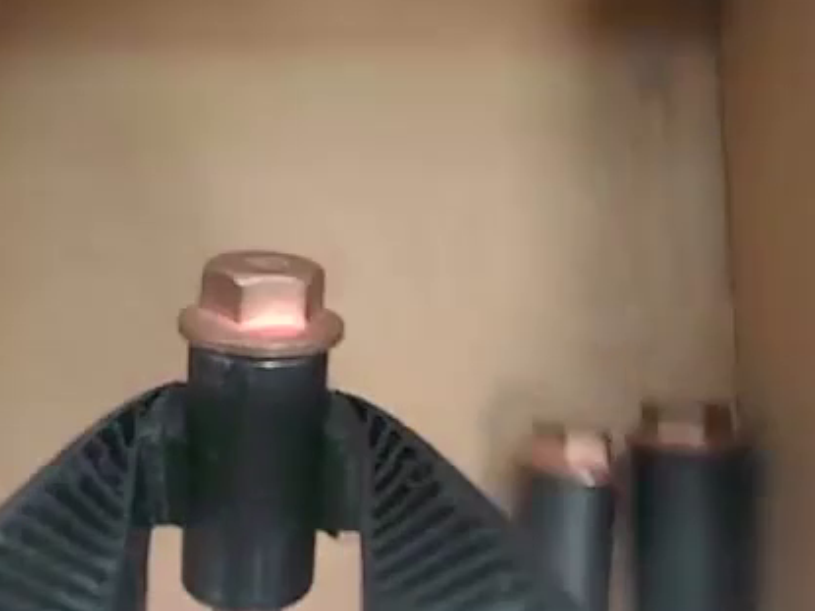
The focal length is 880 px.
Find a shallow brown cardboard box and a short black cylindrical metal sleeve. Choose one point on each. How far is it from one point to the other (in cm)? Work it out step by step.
Shallow brown cardboard box: at (590, 142), depth ≈ 19.4 cm
Short black cylindrical metal sleeve: at (254, 411), depth ≈ 11.3 cm
Offset across the image ≈ 7.8 cm
Depth offset = 19.4 - 11.3 = 8.1 cm
Straight-line distance = √(offset across the image² + depth offset²) = √(7.8² + 8.1²) = 11.2 cm
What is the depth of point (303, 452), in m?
0.12
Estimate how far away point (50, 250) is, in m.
0.21
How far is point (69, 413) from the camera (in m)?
0.20
